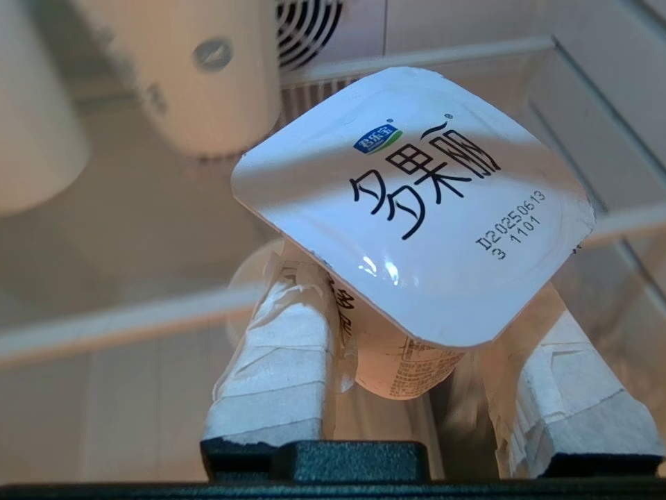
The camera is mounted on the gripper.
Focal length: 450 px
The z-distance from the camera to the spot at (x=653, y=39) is 16 centimeters.
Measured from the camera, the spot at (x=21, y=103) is 16 centimeters away.
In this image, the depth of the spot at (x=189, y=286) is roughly 33 centimeters.
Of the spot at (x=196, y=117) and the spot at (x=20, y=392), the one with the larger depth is the spot at (x=20, y=392).
